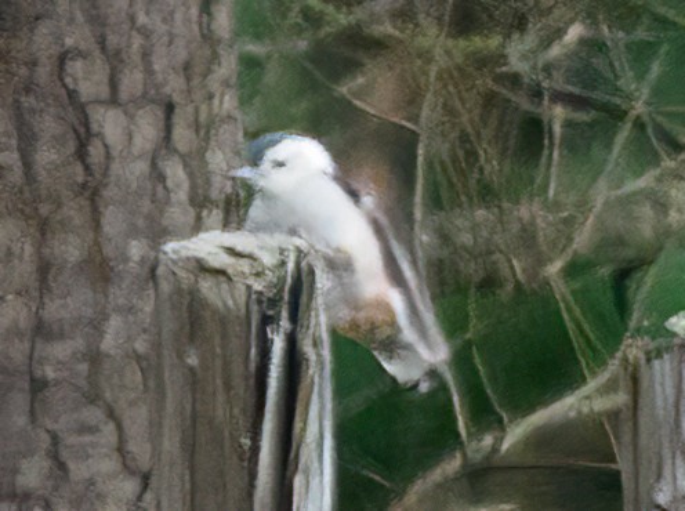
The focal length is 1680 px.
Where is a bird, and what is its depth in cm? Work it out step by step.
Pixel: (347, 246)
Edge pixels: (261, 138), (427, 373)
Span in pixels = sqrt((427 - 261)^2 + (373 - 138)^2) = 288 px
True span ≈ 12.3 cm
Depth = focal length * true span / span in pixels = 1680 * 12.3 / 288 = 71.8 cm
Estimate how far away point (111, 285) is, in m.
0.686
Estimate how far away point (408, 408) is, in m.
0.730
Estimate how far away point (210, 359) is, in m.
0.694
